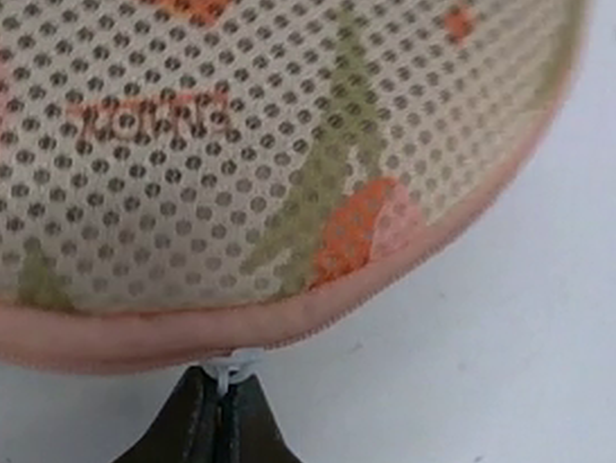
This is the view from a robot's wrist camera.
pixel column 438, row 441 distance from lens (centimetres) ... 24.3
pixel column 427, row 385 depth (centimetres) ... 24.1
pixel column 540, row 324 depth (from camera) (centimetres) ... 26.2
